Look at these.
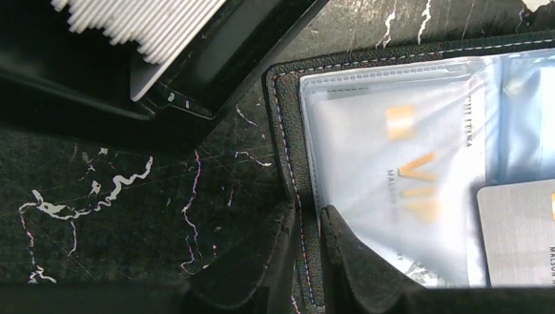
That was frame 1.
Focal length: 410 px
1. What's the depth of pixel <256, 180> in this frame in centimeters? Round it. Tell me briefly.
That's 15 centimetres.
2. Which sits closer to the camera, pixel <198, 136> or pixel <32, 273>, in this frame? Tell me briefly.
Pixel <198, 136> sits closer.
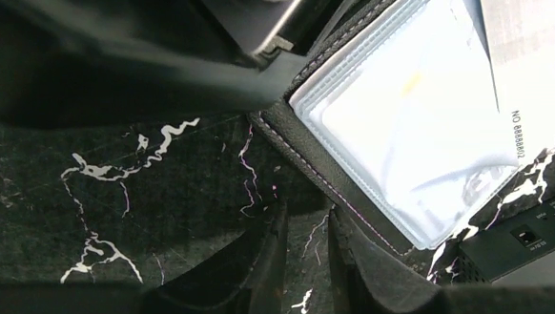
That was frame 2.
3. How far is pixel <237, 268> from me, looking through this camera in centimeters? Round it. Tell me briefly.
9 centimetres.
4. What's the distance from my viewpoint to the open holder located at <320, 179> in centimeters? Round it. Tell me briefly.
Looks like 14 centimetres.
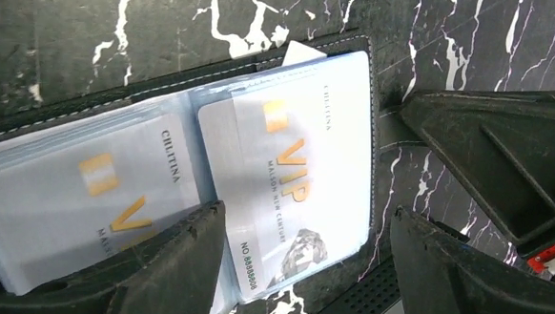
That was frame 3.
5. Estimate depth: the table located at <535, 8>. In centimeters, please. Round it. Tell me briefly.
Somewhere near 25 centimetres.
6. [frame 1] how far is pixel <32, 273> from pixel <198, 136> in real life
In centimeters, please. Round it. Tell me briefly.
roughly 9 centimetres
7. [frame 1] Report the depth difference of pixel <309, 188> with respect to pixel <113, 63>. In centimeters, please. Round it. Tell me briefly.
Pixel <309, 188> is 7 centimetres farther back.
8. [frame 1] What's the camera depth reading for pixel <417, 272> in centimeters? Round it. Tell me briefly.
Roughly 16 centimetres.
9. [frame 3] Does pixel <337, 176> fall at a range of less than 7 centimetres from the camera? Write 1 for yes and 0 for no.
0
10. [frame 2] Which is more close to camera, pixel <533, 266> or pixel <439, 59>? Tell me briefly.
Pixel <439, 59> is nearer the lens.
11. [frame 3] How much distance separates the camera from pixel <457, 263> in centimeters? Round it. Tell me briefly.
Approximately 9 centimetres.
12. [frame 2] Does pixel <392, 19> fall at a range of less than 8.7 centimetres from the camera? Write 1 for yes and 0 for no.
0
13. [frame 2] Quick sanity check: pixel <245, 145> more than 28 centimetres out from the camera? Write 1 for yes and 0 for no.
0
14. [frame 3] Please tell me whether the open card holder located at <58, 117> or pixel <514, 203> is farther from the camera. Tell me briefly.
That would be pixel <514, 203>.
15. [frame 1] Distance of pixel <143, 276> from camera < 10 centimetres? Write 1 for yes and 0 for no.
0
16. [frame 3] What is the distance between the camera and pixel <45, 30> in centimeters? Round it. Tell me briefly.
Its depth is about 11 centimetres.
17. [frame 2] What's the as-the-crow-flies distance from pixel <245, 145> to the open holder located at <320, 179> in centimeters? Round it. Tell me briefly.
About 3 centimetres apart.
